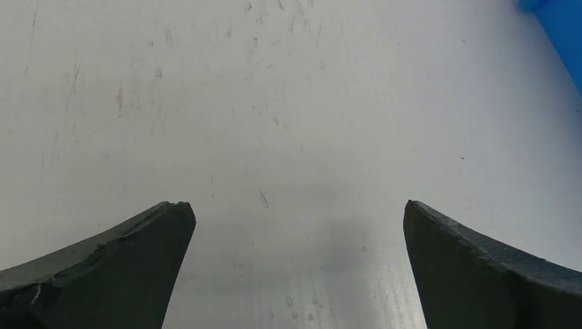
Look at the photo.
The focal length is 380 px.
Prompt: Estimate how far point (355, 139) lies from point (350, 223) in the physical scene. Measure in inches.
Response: 1.9 inches.

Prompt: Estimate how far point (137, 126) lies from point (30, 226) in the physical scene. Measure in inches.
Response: 2.9 inches.

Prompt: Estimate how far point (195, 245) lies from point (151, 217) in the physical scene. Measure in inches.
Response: 2.9 inches.

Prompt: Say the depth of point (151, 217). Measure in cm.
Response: 12.1 centimeters.

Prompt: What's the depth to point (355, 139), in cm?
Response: 21.7 centimeters.

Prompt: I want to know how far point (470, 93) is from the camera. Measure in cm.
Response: 23.1 centimeters.

